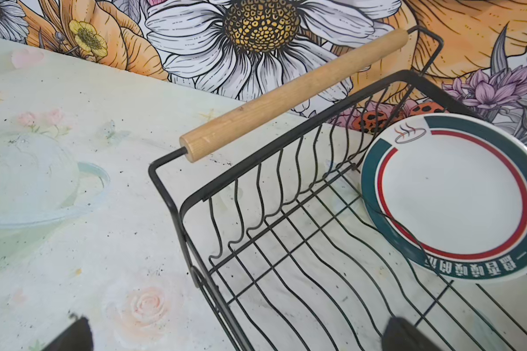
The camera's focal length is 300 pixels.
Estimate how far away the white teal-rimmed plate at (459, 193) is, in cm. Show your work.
Actual size: about 16.4 cm
Edge pixels: (428, 267), (494, 126)
Size in pixels = sqrt((494 - 428)^2 + (267 - 126)^2) = 156 px
Distance from the camera = focal length * actual size / size in pixels = 300 * 16.4 / 156 = 31.5 cm
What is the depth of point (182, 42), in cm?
45.1
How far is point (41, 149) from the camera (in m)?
0.411
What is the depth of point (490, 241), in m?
0.300
